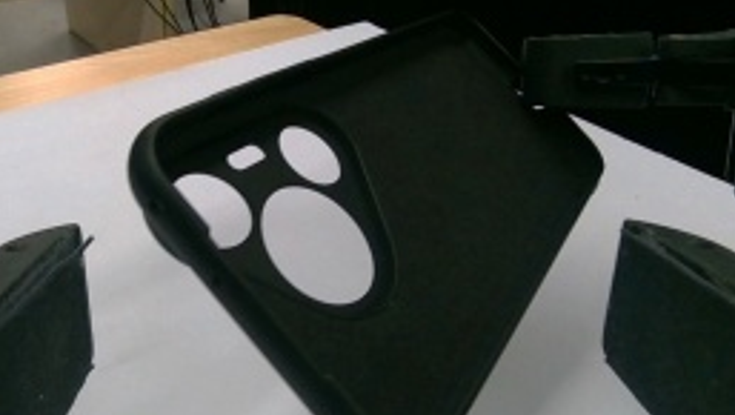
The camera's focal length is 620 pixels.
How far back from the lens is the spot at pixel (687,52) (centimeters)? 20.1
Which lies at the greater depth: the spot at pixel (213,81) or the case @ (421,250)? spot at pixel (213,81)
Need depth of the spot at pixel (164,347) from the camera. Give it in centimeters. 24.3
